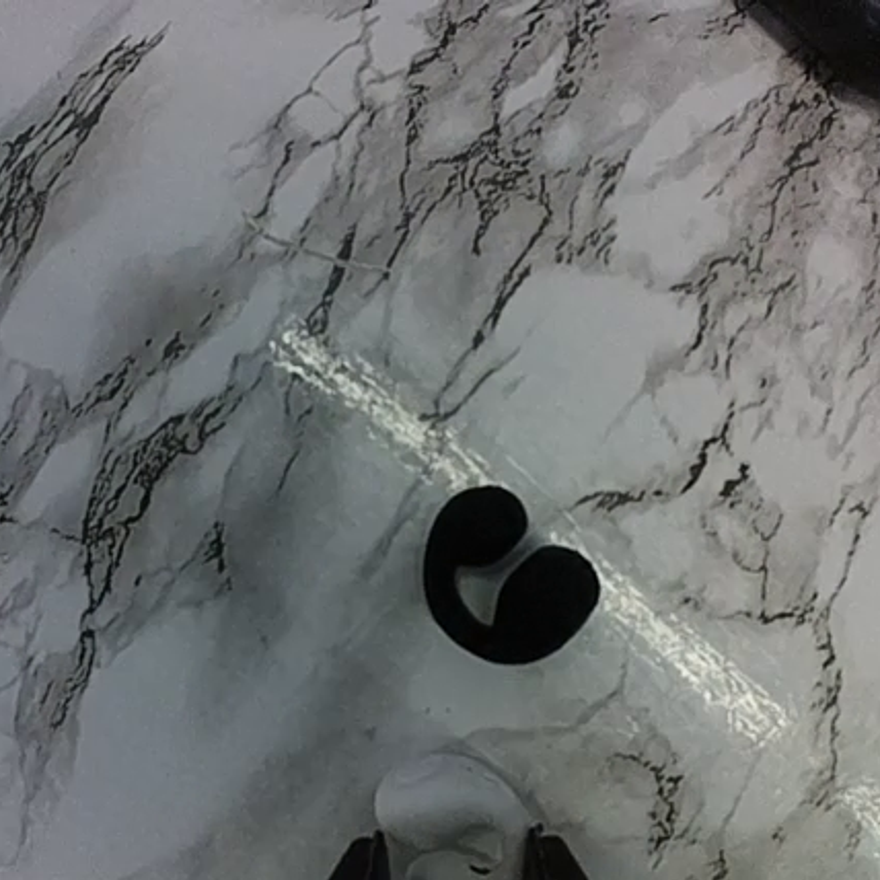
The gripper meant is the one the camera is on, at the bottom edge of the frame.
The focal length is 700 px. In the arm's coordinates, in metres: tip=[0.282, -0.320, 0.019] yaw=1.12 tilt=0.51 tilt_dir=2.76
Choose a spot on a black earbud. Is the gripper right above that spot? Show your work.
Black earbud: at (550, 595)
Going straight down, the gripper lands at: (459, 844)
Error right in the image ≈ 0.014 m
Error up in the image ≈ 0.040 m
Image right, in the arm's axes = (cos(yaw), sin(yaw)) = (cos(1.12), sin(1.12)) = (0.436, 0.900)
Image up, in the arm's axes = (-sin(yaw), cos(yaw)) = (-0.900, 0.436)
Move = error right · image right + error up · image up = 0.014 · (0.436, 0.900) + 0.040 · (-0.900, 0.436) = (-0.030, 0.030) m
Goal = tip + move = (0.282, -0.320) + (-0.030, 0.030) = (0.252, -0.290) m
Distance to move = √((-0.030)² + 0.030²) = 0.042 m
Lined up (within 0.02 m)? 0.042 ≥ 0.02, so no
